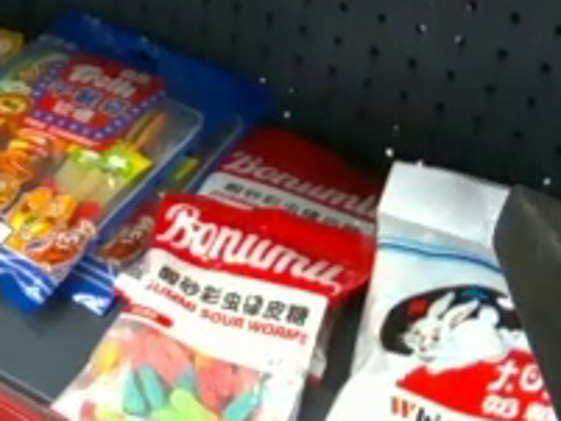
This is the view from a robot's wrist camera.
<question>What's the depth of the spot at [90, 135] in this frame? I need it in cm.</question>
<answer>59.9 centimetres</answer>
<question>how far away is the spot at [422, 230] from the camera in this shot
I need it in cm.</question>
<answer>54.4 centimetres</answer>
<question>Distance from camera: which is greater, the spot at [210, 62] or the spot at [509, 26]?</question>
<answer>the spot at [210, 62]</answer>
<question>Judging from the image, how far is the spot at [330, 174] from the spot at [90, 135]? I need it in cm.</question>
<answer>16.2 centimetres</answer>
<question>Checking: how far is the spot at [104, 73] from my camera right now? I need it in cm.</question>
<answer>64.6 centimetres</answer>
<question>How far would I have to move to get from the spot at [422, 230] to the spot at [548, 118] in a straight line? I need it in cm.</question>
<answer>12.5 centimetres</answer>
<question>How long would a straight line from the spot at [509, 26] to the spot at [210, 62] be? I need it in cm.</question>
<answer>21.2 centimetres</answer>
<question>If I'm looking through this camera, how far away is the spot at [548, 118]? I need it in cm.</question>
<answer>61.3 centimetres</answer>
